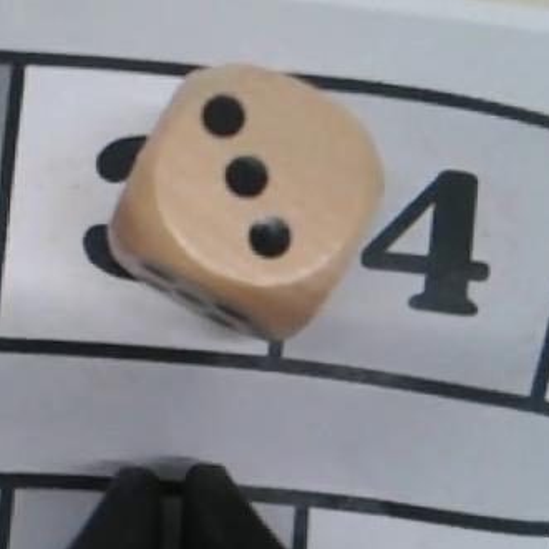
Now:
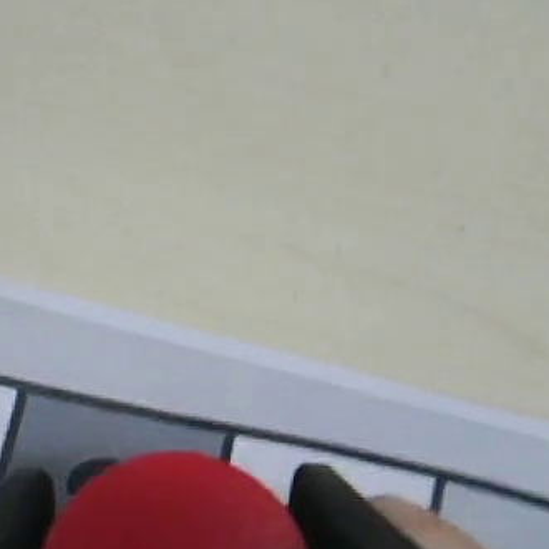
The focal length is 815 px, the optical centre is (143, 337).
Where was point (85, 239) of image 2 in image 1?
out of view
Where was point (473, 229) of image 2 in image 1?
out of view
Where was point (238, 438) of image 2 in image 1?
[30, 70]
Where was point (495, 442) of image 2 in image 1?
[373, 26]
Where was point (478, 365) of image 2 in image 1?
out of view
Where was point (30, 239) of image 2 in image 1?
out of view
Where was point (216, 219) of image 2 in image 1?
out of view
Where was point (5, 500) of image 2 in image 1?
on the gripper
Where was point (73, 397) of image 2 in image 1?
out of view
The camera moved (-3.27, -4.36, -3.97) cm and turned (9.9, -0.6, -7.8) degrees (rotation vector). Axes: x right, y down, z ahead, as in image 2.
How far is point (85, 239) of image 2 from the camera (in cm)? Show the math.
Match in image 1: out of view, so can't triangulate
Depth ≈ 18.3 cm
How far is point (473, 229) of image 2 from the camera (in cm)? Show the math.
Match in image 1: out of view, so can't triangulate
Depth ≈ 18.7 cm
